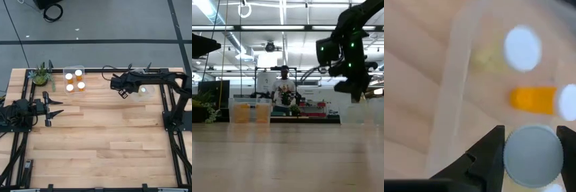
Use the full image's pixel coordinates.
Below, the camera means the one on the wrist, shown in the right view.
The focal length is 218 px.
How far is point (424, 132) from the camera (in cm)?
16.5
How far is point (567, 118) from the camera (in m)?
0.157
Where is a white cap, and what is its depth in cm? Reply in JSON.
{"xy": [533, 155], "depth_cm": 9.3}
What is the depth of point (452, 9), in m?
0.175
